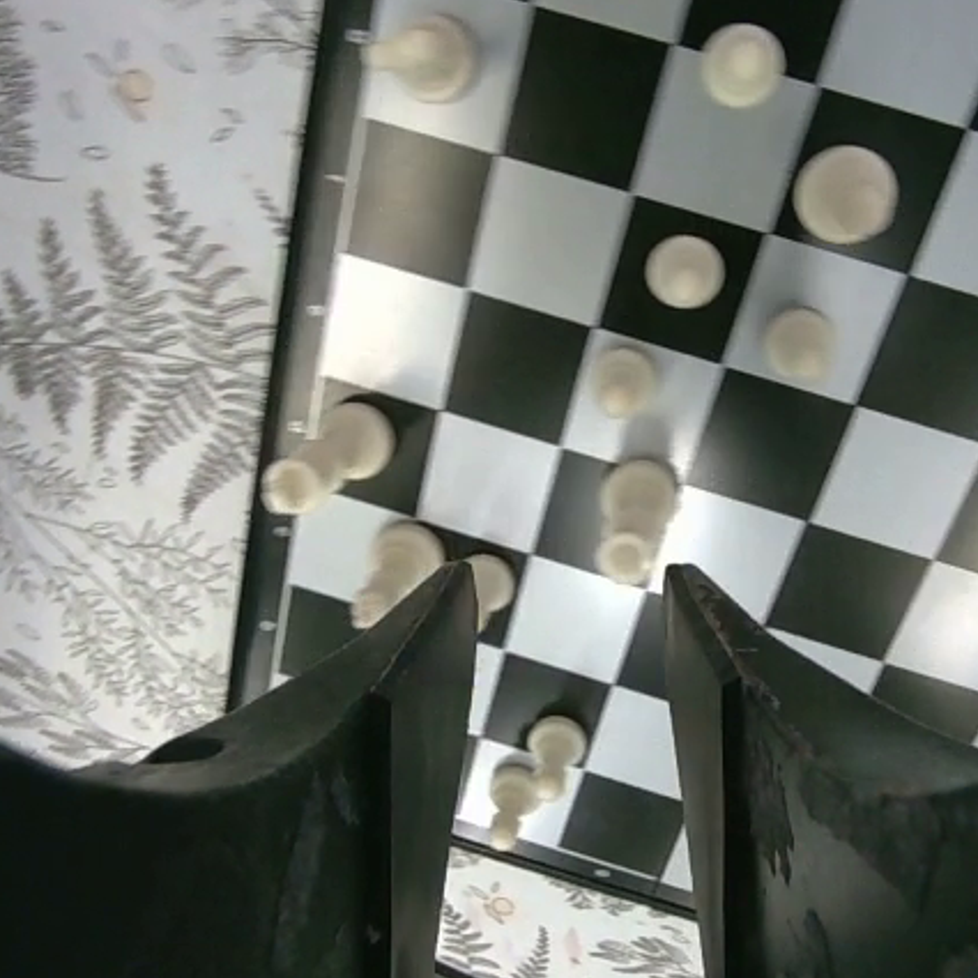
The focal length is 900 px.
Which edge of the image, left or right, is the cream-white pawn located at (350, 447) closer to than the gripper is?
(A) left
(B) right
(A)
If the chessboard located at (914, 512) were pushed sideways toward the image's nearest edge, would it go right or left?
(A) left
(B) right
(B)
